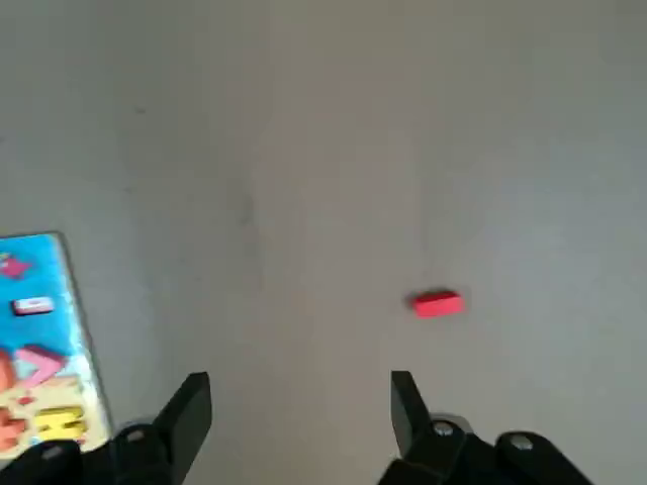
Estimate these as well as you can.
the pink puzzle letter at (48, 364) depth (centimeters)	29.6
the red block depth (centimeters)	27.3
